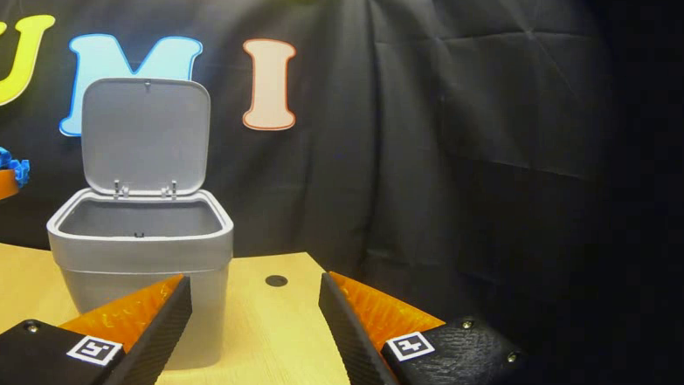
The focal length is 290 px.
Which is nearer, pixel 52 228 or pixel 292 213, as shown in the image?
pixel 52 228

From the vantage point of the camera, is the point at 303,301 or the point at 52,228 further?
the point at 303,301

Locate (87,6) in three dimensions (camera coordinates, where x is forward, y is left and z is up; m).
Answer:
(0.314, 0.598, 0.538)

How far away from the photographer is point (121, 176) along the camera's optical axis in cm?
32.1

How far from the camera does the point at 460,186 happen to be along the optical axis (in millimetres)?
773

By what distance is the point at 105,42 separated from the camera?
15.25 inches

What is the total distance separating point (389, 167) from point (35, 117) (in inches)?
41.02

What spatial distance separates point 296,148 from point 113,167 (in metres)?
0.547

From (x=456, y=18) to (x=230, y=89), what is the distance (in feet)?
2.452

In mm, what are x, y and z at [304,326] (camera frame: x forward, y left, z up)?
(513, 53, -316)

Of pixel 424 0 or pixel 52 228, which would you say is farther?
pixel 424 0

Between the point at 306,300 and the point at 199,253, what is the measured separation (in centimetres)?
43.0

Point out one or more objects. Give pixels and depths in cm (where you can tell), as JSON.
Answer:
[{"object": "counter", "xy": [272, 380]}, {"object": "bin", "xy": [144, 274], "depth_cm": 21.1}]

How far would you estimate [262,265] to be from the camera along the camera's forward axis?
0.749 metres

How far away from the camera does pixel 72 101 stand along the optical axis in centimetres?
38.2

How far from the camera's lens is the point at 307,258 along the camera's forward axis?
838mm

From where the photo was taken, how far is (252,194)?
749 millimetres

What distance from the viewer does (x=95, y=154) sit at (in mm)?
281
